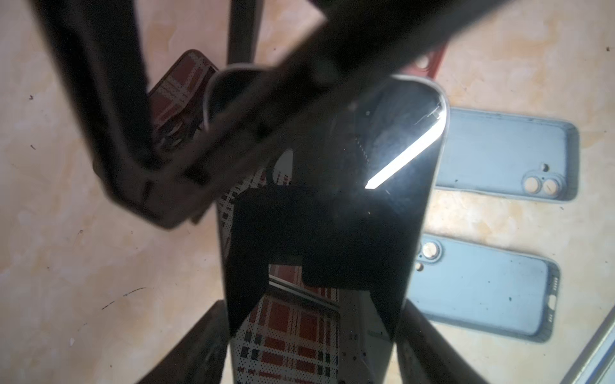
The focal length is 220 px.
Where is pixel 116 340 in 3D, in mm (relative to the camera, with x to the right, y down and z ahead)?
(-191, 136, 210)

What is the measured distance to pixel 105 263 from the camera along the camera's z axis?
0.213 meters

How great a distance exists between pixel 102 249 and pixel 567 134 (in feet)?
1.522

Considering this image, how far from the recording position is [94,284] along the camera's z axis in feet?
0.696

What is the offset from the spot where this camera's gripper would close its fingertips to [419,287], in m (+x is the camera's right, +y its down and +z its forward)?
(0.104, 0.036, 0.113)

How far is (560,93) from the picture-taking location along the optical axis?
0.212 m

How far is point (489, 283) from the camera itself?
20.6 cm

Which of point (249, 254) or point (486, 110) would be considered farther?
point (486, 110)

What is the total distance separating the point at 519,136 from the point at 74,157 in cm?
43.9

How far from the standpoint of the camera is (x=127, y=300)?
21.1 centimetres

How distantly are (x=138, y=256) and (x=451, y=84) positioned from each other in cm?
34.8

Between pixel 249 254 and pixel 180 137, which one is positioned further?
pixel 180 137

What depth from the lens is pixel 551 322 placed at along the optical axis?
0.205m

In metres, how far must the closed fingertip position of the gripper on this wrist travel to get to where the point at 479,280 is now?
0.198

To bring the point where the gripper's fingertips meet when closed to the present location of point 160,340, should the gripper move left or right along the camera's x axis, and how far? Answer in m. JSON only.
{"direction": "left", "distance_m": 0.146}

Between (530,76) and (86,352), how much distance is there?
19.84 inches

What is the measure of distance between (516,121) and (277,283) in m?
0.263

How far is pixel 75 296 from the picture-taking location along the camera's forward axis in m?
0.212

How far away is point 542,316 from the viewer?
0.673 ft

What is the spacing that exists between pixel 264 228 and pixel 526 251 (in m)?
0.264

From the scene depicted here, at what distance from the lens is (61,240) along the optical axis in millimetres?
214

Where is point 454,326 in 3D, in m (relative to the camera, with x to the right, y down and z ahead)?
(0.136, 0.122, 0.206)

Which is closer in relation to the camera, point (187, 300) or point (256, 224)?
point (256, 224)

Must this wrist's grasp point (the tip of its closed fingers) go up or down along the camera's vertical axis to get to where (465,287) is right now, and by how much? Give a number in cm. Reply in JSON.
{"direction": "down", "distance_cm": 3.6}

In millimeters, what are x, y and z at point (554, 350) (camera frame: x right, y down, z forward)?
(229, 142, 204)
